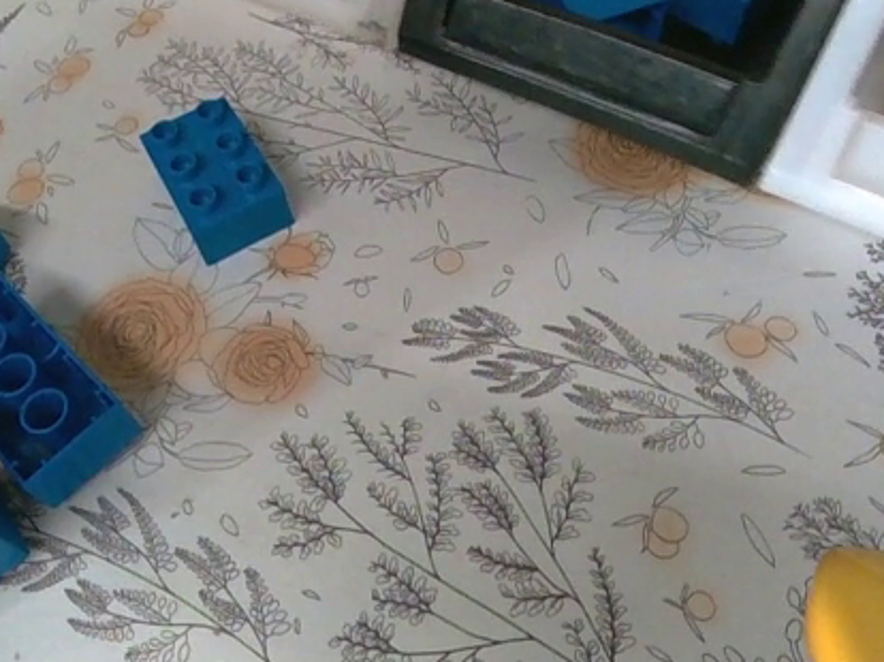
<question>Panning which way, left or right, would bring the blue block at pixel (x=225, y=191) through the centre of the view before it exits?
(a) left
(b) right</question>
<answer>a</answer>
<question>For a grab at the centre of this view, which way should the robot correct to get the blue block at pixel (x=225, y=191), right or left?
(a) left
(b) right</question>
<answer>a</answer>
